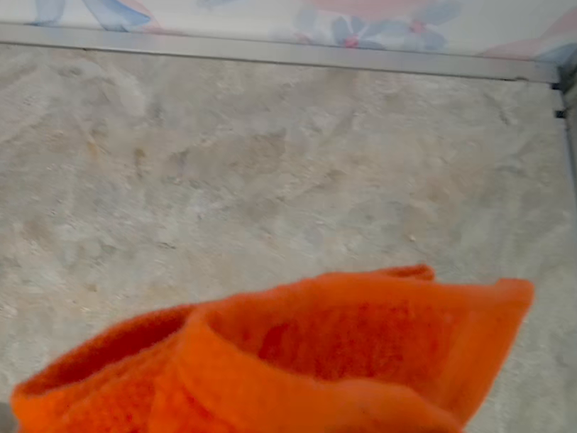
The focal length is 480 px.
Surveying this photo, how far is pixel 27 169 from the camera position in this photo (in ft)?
1.31

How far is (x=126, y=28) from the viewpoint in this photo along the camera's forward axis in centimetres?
49.2

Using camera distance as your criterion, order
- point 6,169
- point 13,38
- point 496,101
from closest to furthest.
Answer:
point 6,169 → point 13,38 → point 496,101

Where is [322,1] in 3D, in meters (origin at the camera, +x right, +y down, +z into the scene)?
(0.023, -0.182, 0.489)

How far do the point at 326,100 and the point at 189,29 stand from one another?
0.507ft

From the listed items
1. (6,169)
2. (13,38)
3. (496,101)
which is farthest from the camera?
(496,101)

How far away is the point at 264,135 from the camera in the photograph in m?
0.46

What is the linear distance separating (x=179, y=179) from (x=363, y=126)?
0.18 meters

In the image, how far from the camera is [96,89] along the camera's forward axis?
0.45 meters

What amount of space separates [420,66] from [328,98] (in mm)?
100

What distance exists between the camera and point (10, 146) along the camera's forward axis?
0.40m

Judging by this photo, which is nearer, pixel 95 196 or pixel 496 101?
pixel 95 196

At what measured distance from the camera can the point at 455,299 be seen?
110 mm

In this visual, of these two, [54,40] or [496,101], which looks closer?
[54,40]

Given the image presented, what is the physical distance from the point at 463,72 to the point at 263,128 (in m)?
0.21

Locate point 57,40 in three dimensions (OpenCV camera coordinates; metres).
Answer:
(-0.235, -0.168, 0.466)

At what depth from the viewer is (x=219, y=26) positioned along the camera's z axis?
1.643 ft

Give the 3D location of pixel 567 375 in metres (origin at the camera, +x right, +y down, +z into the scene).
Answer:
(0.209, 0.119, 0.423)

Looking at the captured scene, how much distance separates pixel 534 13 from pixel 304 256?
29.2cm

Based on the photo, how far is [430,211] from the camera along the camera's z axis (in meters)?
0.46

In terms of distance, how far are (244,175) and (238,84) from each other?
0.09 m

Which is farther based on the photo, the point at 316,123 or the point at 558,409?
the point at 316,123

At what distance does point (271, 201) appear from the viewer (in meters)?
0.43
